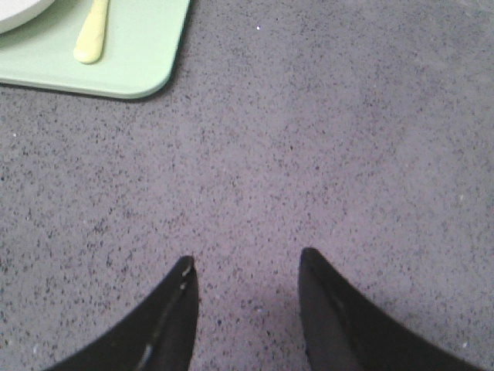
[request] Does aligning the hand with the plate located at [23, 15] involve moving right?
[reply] no
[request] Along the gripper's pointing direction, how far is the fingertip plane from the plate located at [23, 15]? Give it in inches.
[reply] 10.0 inches
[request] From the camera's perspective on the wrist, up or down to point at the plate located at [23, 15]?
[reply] up
